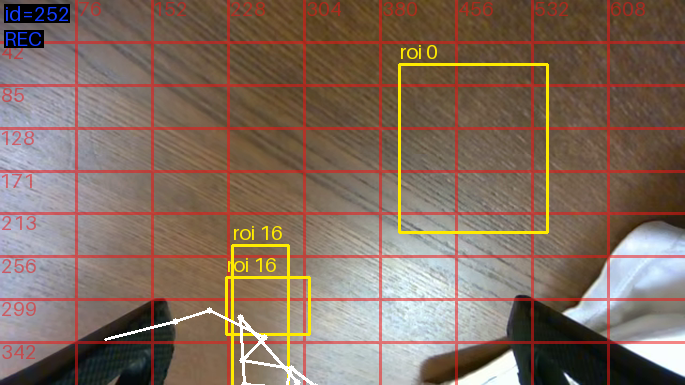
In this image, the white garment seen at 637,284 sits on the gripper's right.
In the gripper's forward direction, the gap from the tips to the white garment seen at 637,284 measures 77 mm.
